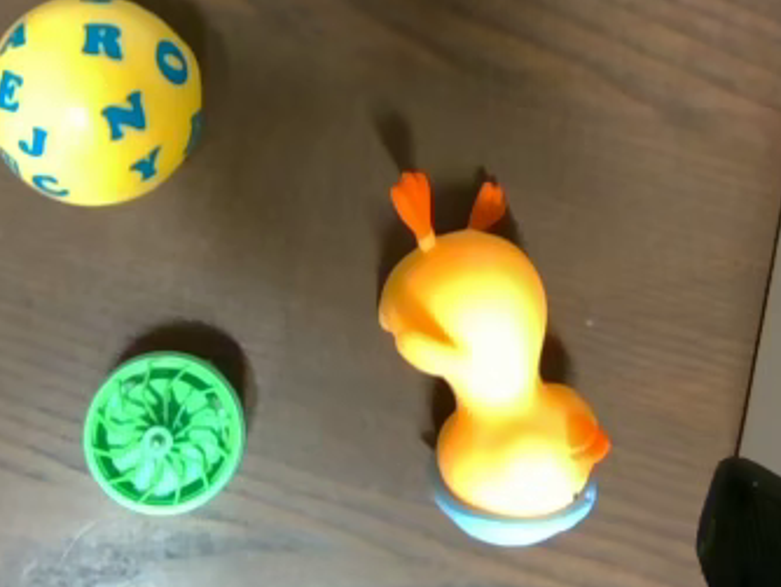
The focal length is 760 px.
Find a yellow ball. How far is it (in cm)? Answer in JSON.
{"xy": [92, 76], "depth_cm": 21.2}
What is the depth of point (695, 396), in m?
0.29
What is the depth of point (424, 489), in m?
0.27
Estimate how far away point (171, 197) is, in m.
0.28
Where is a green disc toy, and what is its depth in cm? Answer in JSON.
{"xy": [164, 424], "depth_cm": 24.3}
